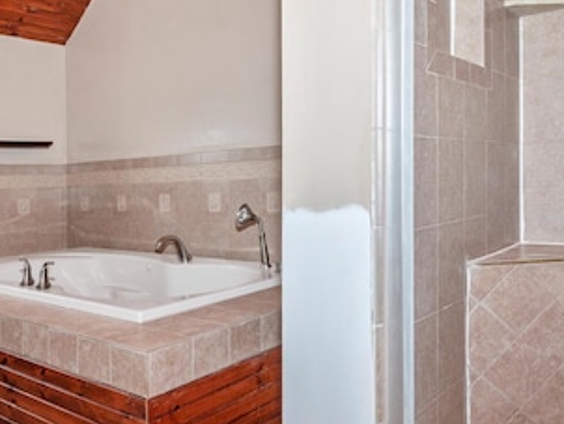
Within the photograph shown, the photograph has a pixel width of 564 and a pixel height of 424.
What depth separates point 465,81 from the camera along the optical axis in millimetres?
2105

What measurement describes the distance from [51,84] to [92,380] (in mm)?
2906

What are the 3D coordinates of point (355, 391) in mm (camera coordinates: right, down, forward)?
(158, 390, 1390)

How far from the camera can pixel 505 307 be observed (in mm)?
2165

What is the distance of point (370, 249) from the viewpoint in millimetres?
1343

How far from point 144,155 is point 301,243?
2.64 metres

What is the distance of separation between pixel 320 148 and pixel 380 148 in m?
0.14

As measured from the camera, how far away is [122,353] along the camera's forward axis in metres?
1.94

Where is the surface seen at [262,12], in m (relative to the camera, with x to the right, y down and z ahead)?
(-0.11, -1.09, 3.24)

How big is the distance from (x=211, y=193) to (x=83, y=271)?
3.32 ft

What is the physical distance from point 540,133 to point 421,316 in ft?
4.15

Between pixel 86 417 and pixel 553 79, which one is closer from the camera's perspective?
pixel 86 417

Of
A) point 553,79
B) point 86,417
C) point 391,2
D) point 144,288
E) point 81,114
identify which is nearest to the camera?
point 391,2

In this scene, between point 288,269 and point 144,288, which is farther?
point 144,288

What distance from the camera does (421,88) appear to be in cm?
178

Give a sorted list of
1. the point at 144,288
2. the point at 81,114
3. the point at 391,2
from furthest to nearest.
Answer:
the point at 81,114, the point at 144,288, the point at 391,2

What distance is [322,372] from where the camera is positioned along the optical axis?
144 cm

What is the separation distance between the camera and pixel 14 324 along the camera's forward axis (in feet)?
7.62

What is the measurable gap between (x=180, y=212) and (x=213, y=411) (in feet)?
5.73

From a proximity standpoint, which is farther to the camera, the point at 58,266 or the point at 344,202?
the point at 58,266

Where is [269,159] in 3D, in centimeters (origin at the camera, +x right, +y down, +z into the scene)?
(-7, -28, 325)

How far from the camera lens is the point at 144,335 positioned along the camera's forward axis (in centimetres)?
207

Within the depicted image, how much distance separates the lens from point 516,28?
261 centimetres
